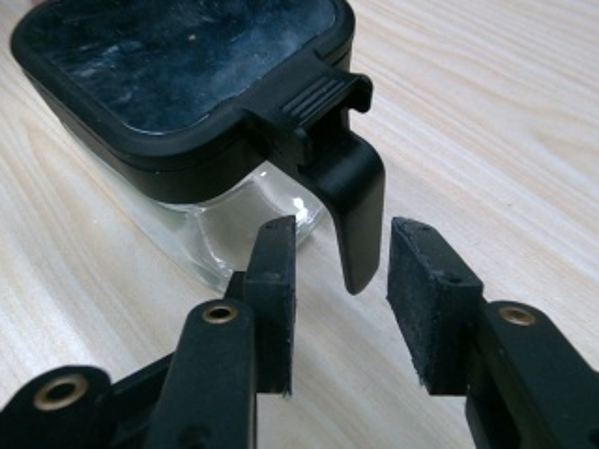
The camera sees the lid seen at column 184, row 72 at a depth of 4 inches.
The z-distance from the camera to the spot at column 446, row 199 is 7 inches.
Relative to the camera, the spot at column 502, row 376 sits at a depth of 2 inches.
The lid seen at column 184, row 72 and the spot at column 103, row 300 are 4 inches apart.
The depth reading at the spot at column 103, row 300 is 6 inches.
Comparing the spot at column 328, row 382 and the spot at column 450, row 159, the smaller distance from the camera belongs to the spot at column 328, row 382.
